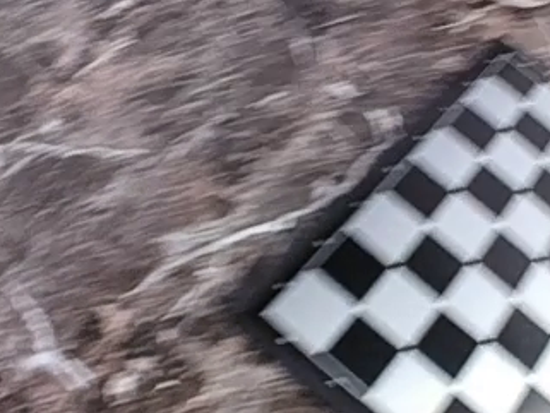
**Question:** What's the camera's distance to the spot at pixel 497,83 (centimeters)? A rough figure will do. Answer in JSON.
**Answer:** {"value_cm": 37}

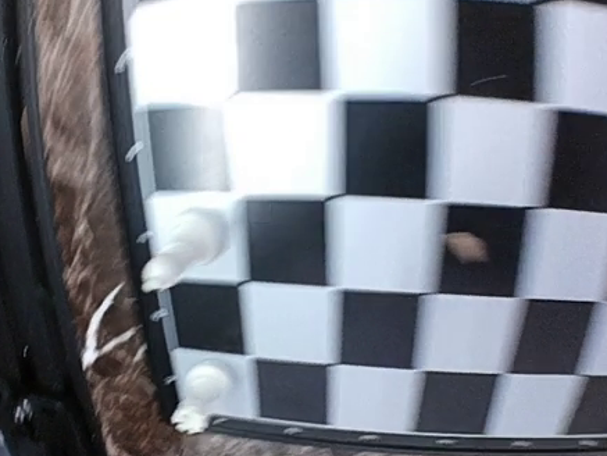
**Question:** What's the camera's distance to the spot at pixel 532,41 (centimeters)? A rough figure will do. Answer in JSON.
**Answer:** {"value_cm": 12}

